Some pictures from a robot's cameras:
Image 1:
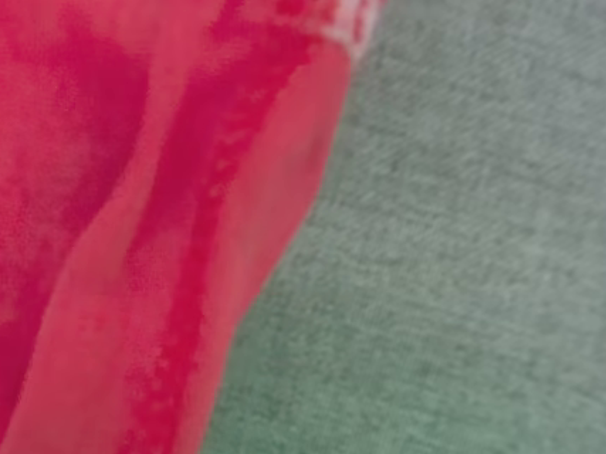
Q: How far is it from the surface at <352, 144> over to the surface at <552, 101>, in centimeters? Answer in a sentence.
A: The straight-line distance between the surface at <352, 144> and the surface at <552, 101> is 2.6 centimeters.
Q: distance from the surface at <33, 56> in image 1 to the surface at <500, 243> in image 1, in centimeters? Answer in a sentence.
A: The estimated distance from the surface at <500, 243> in image 1 to the surface at <33, 56> in image 1 is 6.5 centimeters.
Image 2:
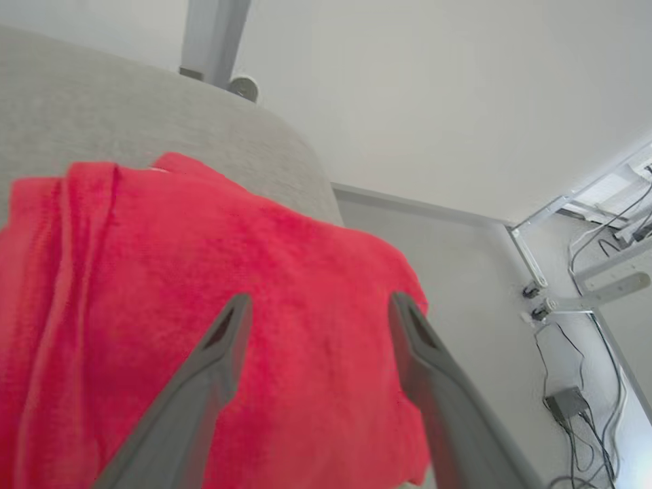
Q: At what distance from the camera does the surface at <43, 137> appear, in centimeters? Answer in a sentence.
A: Seen from the camera, the surface at <43, 137> lies at a depth of 19.4 centimeters.
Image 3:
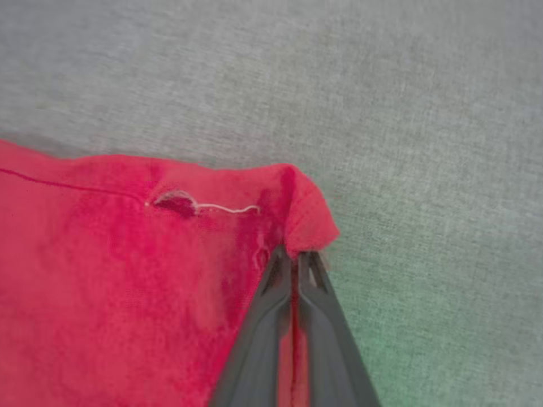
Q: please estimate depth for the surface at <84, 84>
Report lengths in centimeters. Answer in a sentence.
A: In this image, the depth of the surface at <84, 84> is roughly 13.9 centimeters.
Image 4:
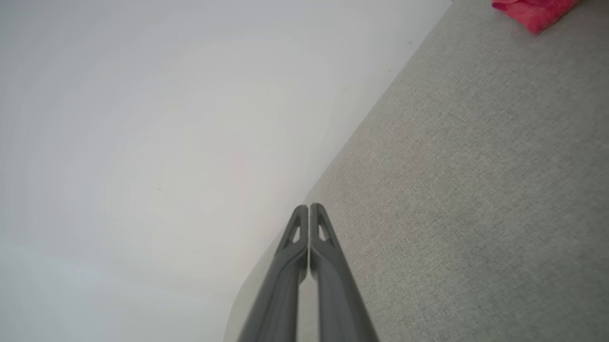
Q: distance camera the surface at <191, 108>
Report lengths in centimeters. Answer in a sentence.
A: Seen from the camera, the surface at <191, 108> lies at a depth of 39.3 centimeters.
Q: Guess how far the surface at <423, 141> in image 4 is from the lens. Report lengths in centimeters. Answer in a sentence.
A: The camera sees the surface at <423, 141> in image 4 at a depth of 23.9 centimeters.
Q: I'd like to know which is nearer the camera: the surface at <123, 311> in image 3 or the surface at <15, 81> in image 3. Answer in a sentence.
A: From the camera's viewpoint, the closer of the surface at <123, 311> in image 3 and the surface at <15, 81> in image 3 is the surface at <123, 311> in image 3.
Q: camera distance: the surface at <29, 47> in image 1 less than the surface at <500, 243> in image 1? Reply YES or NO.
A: YES
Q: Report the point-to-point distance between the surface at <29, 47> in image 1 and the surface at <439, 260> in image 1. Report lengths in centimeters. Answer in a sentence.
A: The actual distance between the surface at <29, 47> in image 1 and the surface at <439, 260> in image 1 is close to 6.0 centimeters.
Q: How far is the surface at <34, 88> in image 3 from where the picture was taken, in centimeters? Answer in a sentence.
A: The camera is separated from the surface at <34, 88> in image 3 by 14.0 centimeters.
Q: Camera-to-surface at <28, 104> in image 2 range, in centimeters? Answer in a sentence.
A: The range from the camera to the surface at <28, 104> in image 2 is 20.3 centimeters.
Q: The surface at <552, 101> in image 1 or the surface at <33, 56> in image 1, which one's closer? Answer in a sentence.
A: Between the surface at <33, 56> in image 1 and the surface at <552, 101> in image 1, the lens is nearest to the surface at <33, 56> in image 1.
